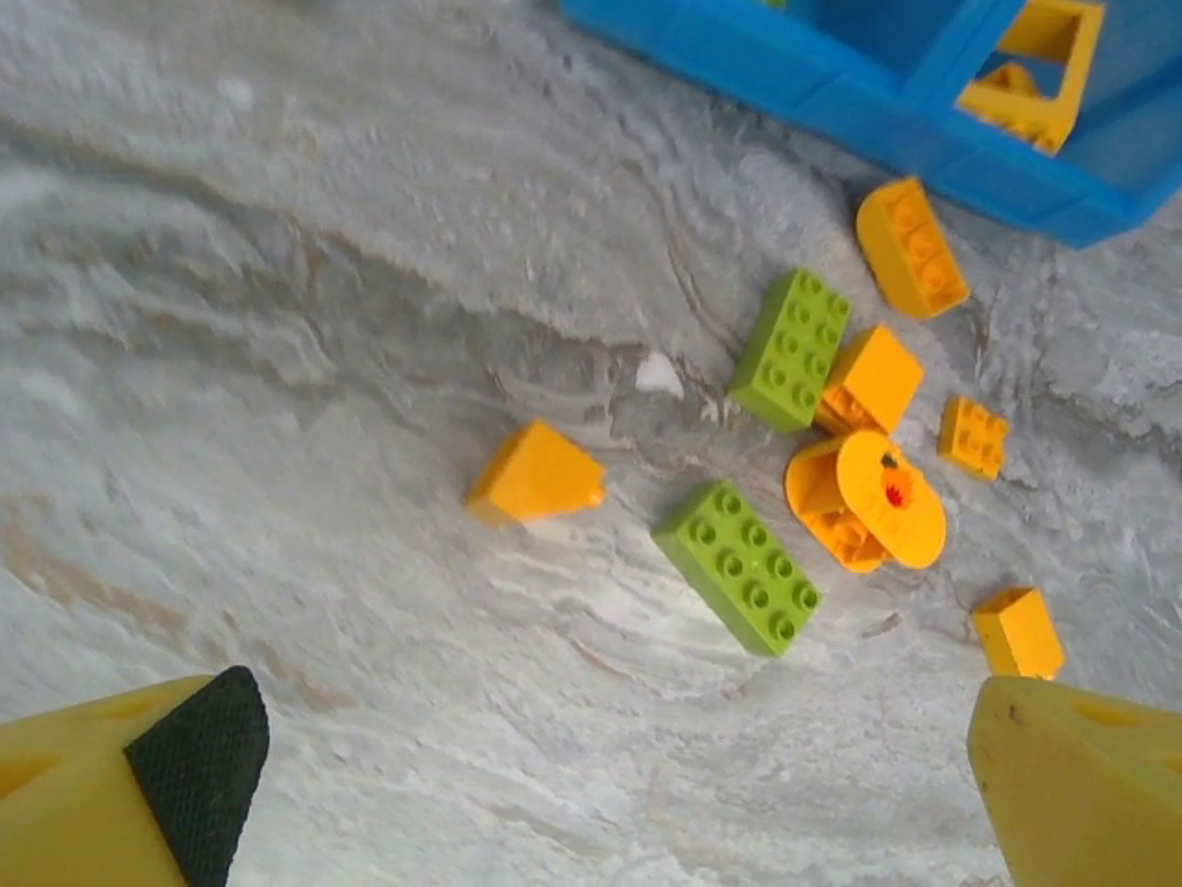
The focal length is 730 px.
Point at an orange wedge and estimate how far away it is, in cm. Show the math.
Pixel: (536, 475)
Endpoints: (516, 522), (573, 443)
Size in the image = √((573 - 516)² + (522 - 443)²) = 97 px
Actual size ≈ 3.2 cm
Depth = focal length · actual size / size in the image = 730 · 3.2 / 97 = 24.1 cm
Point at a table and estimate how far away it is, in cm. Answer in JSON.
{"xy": [277, 368], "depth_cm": 23.3}
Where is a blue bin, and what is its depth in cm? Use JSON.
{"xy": [796, 74], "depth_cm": 29.5}
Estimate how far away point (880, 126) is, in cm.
31.7
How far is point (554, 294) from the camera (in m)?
0.280
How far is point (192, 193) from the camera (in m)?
0.232
